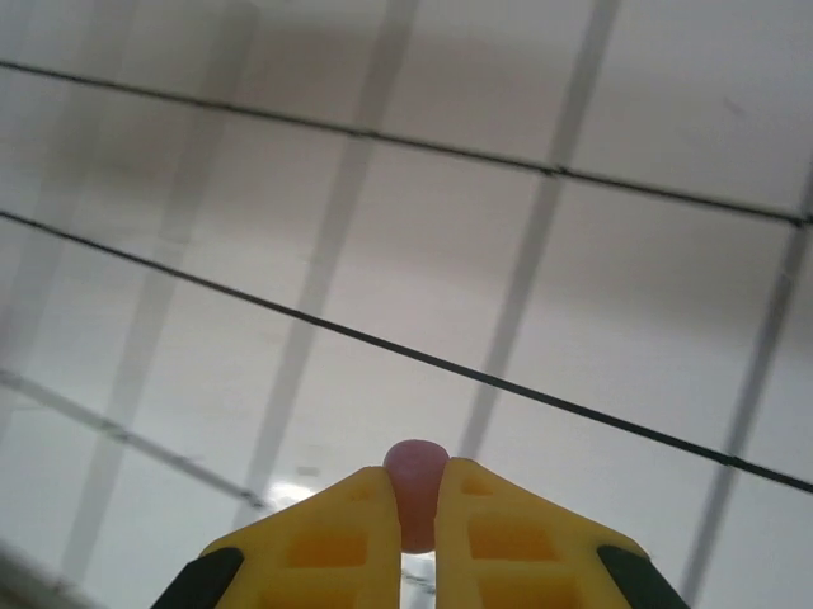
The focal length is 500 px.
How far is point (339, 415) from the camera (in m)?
0.251
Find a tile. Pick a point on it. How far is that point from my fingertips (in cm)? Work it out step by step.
Where the fingertips would meet: at (417, 494), depth ≈ 9.3 cm
Tile: at (487, 69), depth ≈ 24.2 cm
Forward = object depth − fingertip depth = 24.2 − 9.3 = 14.9 cm
Right of the fingertips ≈ 3.7 cm
Down from the fingertips ≈ -15.1 cm
Distance = √(forward² + right² + down²) = √(14.9² + 3.7² + (-15.1)²) = 21.5 cm
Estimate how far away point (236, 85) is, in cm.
28.7
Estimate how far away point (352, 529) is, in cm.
7.0
